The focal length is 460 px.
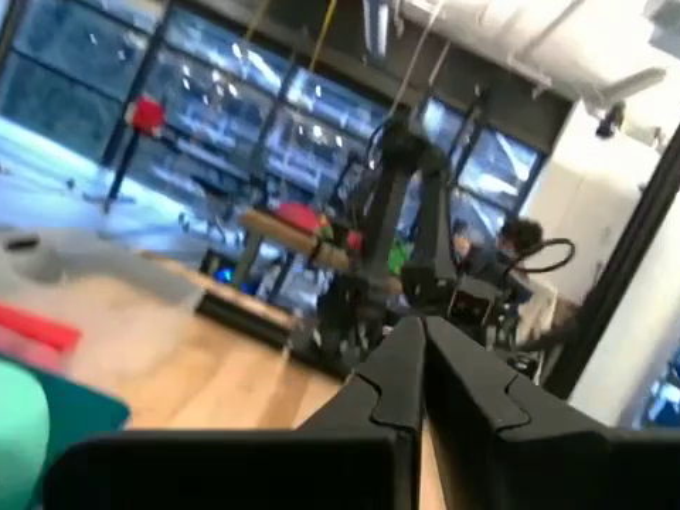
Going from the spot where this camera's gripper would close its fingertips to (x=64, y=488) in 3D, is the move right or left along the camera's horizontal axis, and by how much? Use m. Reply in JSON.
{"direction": "left", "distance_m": 0.043}

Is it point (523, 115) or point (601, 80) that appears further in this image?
point (523, 115)

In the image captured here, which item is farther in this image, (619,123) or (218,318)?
(619,123)

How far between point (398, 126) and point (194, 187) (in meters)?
4.205

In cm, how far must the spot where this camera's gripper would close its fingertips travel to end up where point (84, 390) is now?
31.5

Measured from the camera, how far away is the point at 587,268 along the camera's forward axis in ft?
13.497

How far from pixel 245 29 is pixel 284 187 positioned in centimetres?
149.7

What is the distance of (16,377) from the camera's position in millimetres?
297

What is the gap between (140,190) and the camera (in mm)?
4703

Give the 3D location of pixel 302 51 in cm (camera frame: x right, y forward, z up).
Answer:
(-33.8, 433.9, 189.5)

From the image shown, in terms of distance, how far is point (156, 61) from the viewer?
4.497 meters

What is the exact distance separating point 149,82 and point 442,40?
9.161ft

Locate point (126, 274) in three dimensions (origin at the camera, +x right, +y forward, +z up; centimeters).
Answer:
(-29.4, 66.7, -2.7)

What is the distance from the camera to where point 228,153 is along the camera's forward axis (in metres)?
4.522

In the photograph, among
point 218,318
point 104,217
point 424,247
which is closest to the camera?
point 424,247

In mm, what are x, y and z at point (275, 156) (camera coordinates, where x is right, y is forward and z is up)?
(-601, 4481, 940)

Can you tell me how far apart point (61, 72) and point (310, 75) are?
237.6 centimetres

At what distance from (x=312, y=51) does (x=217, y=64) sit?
2.962 feet

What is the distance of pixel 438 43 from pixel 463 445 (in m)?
4.684

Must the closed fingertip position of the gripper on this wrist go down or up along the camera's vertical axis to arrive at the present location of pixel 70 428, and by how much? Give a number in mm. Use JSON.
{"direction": "down", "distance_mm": 102}

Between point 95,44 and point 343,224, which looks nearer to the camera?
point 343,224

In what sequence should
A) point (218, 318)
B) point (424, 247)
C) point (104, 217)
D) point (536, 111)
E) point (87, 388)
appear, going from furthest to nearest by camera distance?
1. point (536, 111)
2. point (104, 217)
3. point (218, 318)
4. point (424, 247)
5. point (87, 388)

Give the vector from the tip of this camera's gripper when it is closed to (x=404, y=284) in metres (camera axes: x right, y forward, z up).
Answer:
(0.070, 0.529, -0.020)

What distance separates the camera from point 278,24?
433.6 centimetres

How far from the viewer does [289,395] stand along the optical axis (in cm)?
60.3

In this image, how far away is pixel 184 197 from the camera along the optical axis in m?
4.621

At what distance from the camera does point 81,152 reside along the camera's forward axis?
15.384 ft
